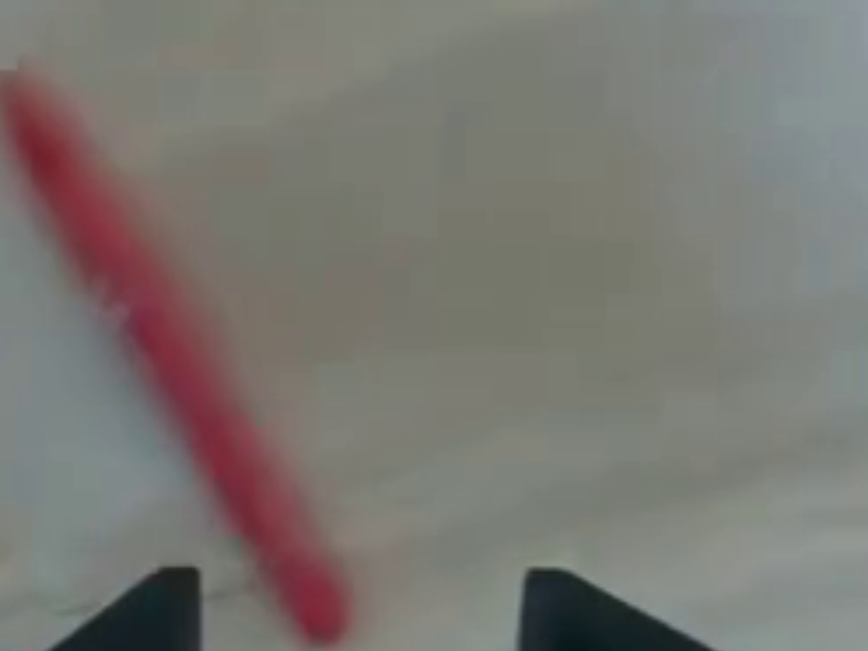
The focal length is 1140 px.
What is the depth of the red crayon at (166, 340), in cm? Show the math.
True span ≈ 9.1 cm
Endpoints: (2, 70), (346, 635)
Span in the image = √((346 - 2)² + (635 - 70)²) = 661 px
Depth = focal length · true span / span in the image = 1140 · 9.1 / 661 = 15.7 cm
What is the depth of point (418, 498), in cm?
15.8
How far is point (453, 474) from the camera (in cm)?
15.6
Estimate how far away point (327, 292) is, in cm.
15.0
